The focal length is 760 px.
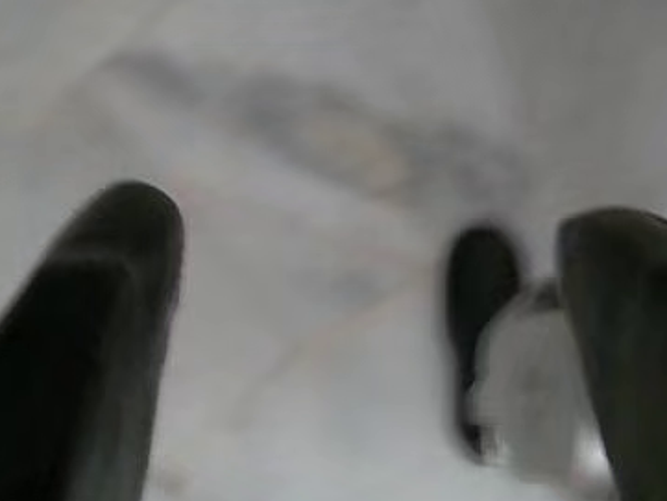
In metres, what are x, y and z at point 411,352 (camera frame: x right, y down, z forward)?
(0.064, 0.085, 0.642)

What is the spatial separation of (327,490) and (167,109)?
357 millimetres

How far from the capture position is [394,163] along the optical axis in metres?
0.623

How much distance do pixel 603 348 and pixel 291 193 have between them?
549 mm

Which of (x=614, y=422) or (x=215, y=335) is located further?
(x=215, y=335)

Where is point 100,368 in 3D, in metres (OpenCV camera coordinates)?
(-0.020, 0.010, 0.065)

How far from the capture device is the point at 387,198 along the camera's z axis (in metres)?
0.628

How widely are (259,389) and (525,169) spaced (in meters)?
0.293

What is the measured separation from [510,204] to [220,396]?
298 millimetres

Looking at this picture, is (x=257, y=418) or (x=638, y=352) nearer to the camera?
(x=638, y=352)

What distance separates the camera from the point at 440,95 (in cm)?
61.3

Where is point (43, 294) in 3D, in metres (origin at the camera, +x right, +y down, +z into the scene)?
(-0.027, 0.004, 0.070)

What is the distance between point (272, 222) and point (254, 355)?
4.58 inches

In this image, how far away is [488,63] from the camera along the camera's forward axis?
60.6 cm

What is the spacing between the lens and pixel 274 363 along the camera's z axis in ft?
2.144

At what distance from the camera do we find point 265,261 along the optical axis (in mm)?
643

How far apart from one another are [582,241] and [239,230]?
21.94 inches

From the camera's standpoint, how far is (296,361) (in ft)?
2.137

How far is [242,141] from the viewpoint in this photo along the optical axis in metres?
0.632

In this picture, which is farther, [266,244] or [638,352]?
[266,244]

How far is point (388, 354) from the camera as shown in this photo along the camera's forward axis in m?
0.644
